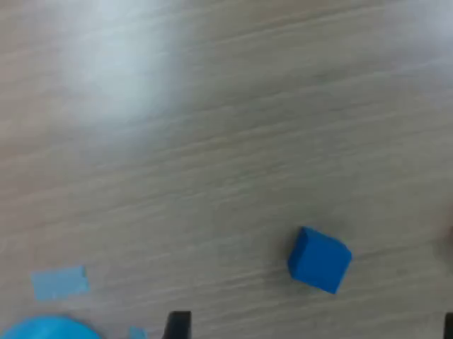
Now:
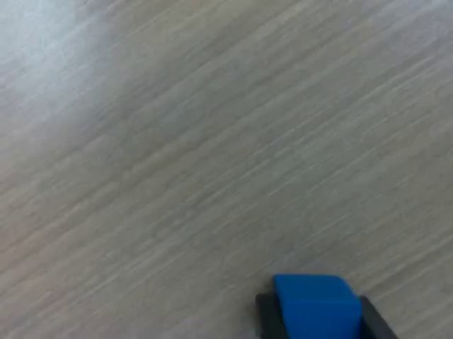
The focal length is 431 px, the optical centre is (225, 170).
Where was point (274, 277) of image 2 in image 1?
[302, 227]
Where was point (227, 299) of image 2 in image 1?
[267, 231]
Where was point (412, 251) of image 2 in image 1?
[388, 242]
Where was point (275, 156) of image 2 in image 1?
[328, 155]
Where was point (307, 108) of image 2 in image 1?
[358, 133]
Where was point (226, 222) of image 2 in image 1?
[283, 185]
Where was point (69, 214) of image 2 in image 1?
[191, 145]
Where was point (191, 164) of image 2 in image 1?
[276, 142]
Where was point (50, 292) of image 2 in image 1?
[162, 188]
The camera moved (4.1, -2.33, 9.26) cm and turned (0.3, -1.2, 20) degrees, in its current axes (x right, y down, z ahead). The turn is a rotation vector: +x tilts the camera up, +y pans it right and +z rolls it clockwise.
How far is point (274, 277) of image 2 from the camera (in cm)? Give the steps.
Match in image 1: (302, 227)
Lens distortion: small
With the camera's turn undone = (302, 227) rotated by (-0.3, 1.2, -20) degrees = (327, 198)
Parallax in y = 198 - 277 = -79 px
Pixels from centre = 198 - 170 = 28 px
Depth = (focal length · move down - pixels from centre · move ahead) / parallax = (431 · (-2.33) - 28 · 9.26) / (-79) = (-1004.23 - 259.28) / (-79) = -1263.51 / (-79) = 16.0 cm
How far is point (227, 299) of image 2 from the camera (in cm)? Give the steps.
Match in image 1: (267, 231)
Lens distortion: small
With the camera's turn undone = (267, 231) rotated by (-0.3, 1.2, -20) degrees = (295, 214)
Parallax in y = 214 - 299 = -85 px
Pixels from centre = 214 - 170 = 44 px
Depth = (focal length · move down - pixels from centre · move ahead) / parallax = (431 · (-2.33) - 44 · 9.26) / (-85) = (-1004.23 - 407.44) / (-85) = -1411.67 / (-85) = 16.6 cm
